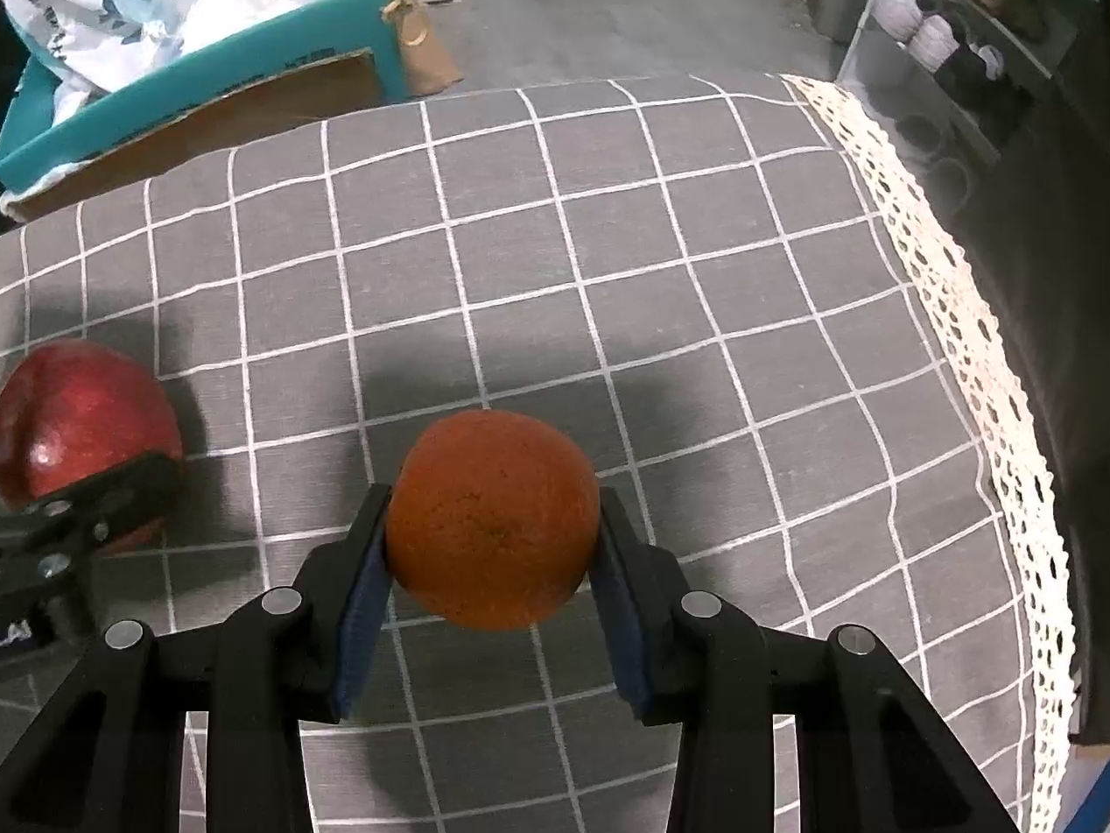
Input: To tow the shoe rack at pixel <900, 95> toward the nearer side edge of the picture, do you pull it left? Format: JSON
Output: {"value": "no"}
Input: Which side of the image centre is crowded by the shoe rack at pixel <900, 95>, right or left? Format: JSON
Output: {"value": "right"}
